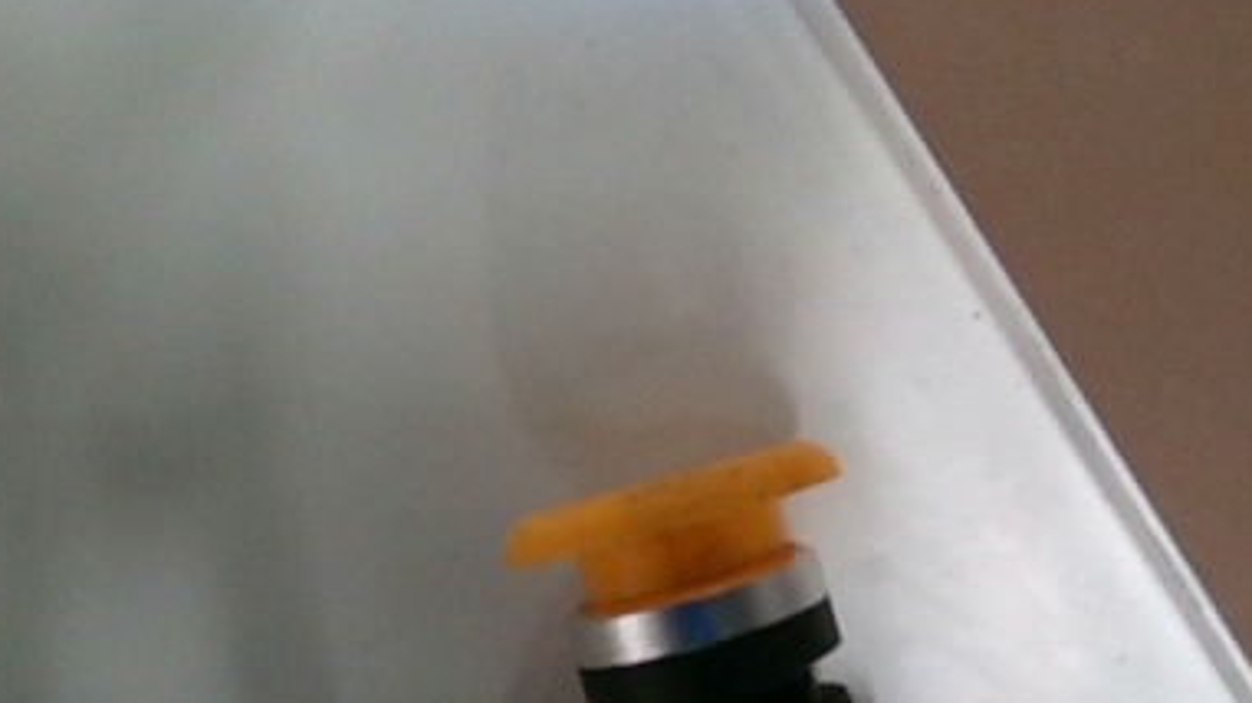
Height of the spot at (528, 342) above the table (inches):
8.1
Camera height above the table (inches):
14.7
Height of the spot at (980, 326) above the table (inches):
8.3
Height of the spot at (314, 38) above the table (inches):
8.1
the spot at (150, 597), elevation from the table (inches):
8.0
